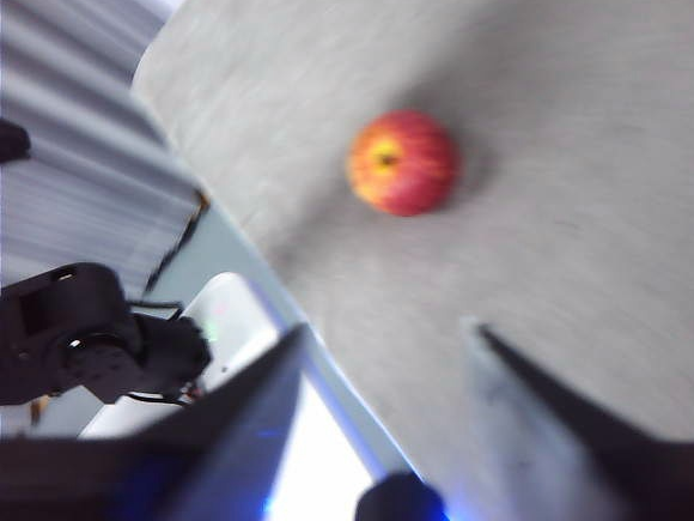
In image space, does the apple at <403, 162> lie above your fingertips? Yes
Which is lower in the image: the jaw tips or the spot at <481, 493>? The spot at <481, 493>
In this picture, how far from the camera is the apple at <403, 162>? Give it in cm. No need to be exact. Approx. 35cm
